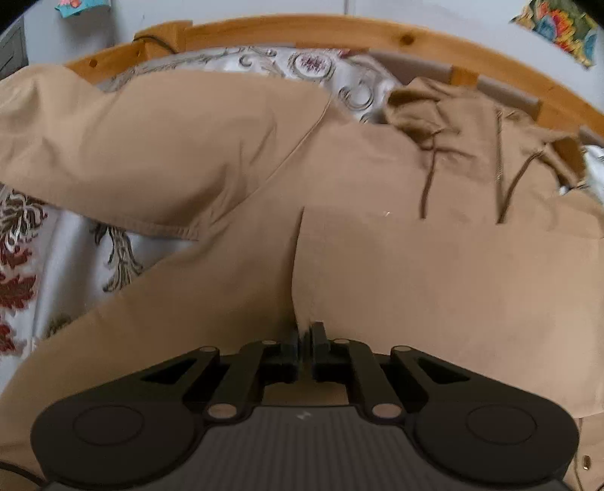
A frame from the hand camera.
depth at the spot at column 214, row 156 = 8 inches
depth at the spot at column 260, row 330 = 7 inches
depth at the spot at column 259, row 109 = 10 inches
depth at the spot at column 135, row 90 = 9 inches
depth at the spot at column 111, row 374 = 5 inches
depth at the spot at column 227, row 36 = 14 inches
